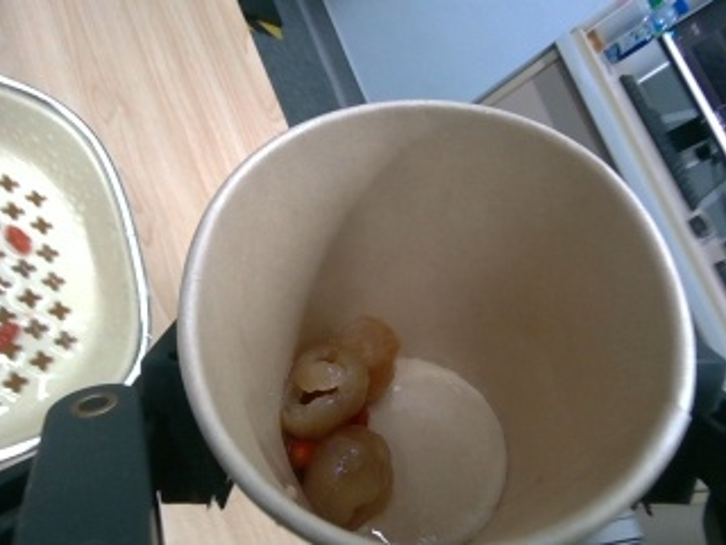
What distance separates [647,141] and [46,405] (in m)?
1.496

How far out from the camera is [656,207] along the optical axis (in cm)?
116.2

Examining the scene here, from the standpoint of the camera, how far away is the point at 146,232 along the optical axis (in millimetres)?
351

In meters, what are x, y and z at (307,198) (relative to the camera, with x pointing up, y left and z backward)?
(0.014, 0.011, -0.094)

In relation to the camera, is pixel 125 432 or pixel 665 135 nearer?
pixel 125 432

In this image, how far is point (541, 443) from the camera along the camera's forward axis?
0.345 feet

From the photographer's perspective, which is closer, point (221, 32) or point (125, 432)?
point (125, 432)

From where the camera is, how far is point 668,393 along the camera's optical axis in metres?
0.066

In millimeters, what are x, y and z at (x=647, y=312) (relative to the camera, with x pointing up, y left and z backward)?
(-6, -44, -75)

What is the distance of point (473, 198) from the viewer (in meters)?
0.103

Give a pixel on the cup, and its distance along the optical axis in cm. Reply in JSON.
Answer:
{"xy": [432, 228], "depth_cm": 11.5}

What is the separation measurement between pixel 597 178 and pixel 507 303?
1.63 inches

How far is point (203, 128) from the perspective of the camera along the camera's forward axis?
42.6cm

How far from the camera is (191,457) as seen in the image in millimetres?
76

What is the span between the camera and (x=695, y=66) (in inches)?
57.17

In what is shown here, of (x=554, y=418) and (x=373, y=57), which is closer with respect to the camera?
(x=554, y=418)

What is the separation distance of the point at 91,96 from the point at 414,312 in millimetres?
341

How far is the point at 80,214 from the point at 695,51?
1771 millimetres
